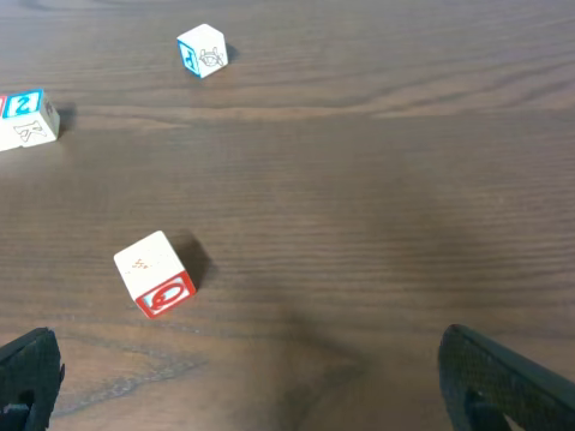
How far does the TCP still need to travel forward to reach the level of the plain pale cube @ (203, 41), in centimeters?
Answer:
About 28cm.
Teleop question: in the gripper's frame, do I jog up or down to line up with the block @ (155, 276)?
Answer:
Shift down.
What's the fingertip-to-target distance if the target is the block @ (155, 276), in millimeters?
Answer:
Around 113mm, I'd say.
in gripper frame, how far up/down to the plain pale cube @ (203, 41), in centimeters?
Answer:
It's 7cm up.
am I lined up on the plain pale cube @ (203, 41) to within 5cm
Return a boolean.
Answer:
false
